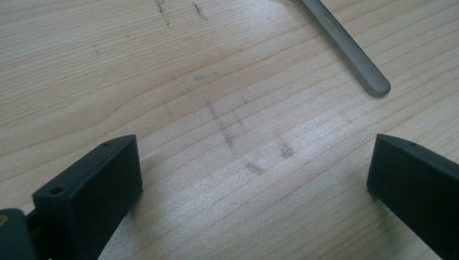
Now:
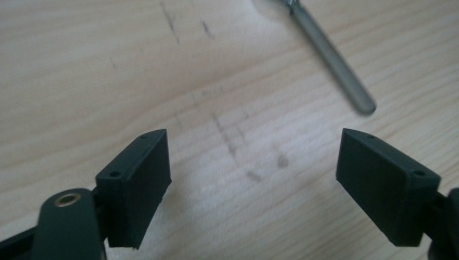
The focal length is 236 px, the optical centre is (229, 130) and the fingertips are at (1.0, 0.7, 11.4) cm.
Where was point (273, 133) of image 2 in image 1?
[275, 119]
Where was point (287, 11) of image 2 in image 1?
out of view
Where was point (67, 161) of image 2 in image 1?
[42, 157]
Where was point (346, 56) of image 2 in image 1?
[354, 35]
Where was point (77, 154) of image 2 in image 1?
[53, 148]
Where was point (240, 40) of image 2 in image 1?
[236, 22]
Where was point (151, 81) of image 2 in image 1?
[137, 67]
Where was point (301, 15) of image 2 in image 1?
out of view
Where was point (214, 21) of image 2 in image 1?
[207, 2]
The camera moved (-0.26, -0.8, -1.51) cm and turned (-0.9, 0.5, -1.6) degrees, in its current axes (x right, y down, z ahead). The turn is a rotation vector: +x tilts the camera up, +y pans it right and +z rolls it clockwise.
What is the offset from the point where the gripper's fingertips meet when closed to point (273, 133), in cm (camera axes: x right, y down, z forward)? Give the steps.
Same point in image 1: (275, 119)
Lens distortion: small
Without the rotation = (275, 119) rotated by (0.9, -0.5, 1.6) degrees = (273, 117)
Parallax in y = 117 - 133 = -16 px
Pixels from centre = 117 - 130 = -13 px
Depth = (focal length * move down - pixels from centre * move ahead) / parallax = (236 * (-0.8) - (-13) * (-1.51)) / (-16) = (-188.8 - 19.63) / (-16) = -208.43 / (-16) = 13.0 cm
Right of the camera = (x - centre x) * depth / focal length = (273 - 229) * 13.0 / 236 = 2.4 cm
Down from the camera = (y - centre y) * depth / focal length = (133 - 130) * 13.0 / 236 = 0.2 cm
Offset = (right, down, depth) - fingertips = (2.4, 0.2, 13.0) - (1.0, 0.7, 11.4) = (1.4, -0.5, 1.6) cm
Would the fingertips close on that exact spot? no
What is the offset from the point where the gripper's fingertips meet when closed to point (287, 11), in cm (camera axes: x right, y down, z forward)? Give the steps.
Same point in image 1: out of view, so can't triangulate
Depth by eye ≈ 16.7 cm
Right of the camera = (x - centre x) * depth / focal length = (287 - 229) * 16.7 / 236 = 4.1 cm
Down from the camera = (y - centre y) * depth / focal length = (11 - 130) * 16.7 / 236 = -8.4 cm
Offset = (right, down, depth) - fingertips = (4.1, -8.4, 16.7) - (1.0, 0.7, 11.4) = (3.1, -9.1, 5.3) cm
Would the fingertips close on that exact spot? no
